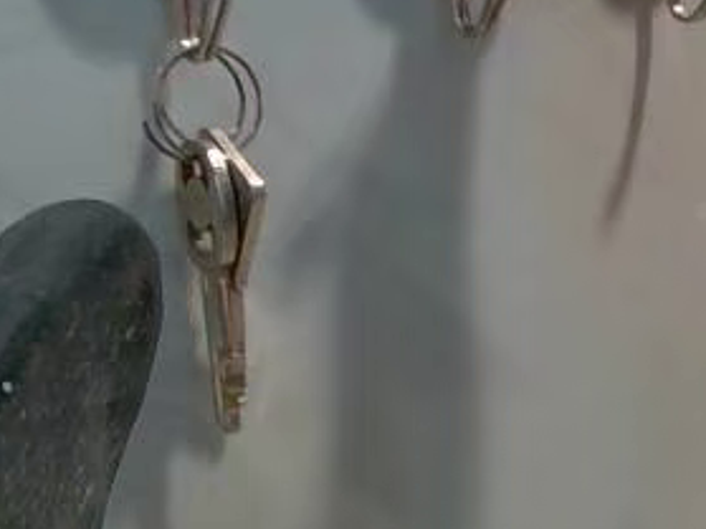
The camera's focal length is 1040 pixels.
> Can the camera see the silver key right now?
Yes.
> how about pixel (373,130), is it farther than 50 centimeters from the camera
No.
